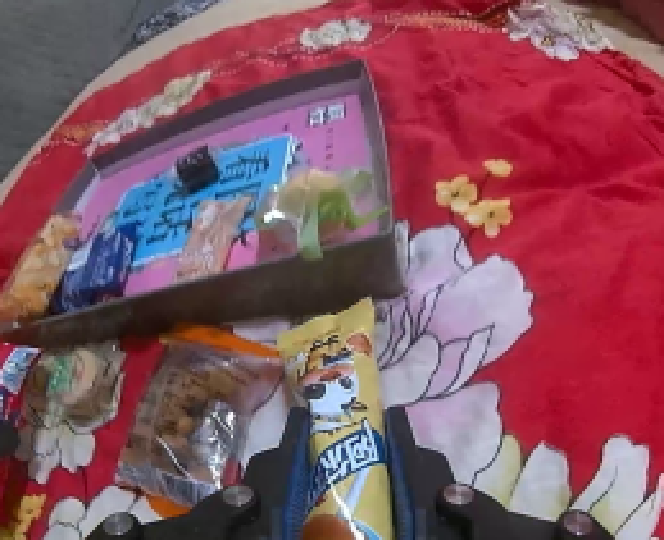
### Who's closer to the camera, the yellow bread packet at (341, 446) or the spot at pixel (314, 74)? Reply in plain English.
When the yellow bread packet at (341, 446) and the spot at pixel (314, 74) are compared by distance to the camera, the closer is the yellow bread packet at (341, 446).

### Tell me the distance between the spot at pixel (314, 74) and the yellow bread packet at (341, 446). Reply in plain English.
The distance from the spot at pixel (314, 74) to the yellow bread packet at (341, 446) is 12.0in.

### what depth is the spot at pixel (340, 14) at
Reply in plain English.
Measured from the camera, the spot at pixel (340, 14) is 19.7in away.

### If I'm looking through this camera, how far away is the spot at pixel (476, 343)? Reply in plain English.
The camera depth at the spot at pixel (476, 343) is 5.6in.

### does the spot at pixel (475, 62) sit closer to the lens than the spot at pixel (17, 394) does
no

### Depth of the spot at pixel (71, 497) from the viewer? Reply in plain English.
The estimated depth of the spot at pixel (71, 497) from the camera is 5.8in.

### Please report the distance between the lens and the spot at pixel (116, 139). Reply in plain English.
The camera's distance to the spot at pixel (116, 139) comes out to 17.2in.

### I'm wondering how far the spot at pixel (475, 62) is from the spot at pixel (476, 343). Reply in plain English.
A straight line from the spot at pixel (476, 343) to the spot at pixel (475, 62) would be 11.2in long.

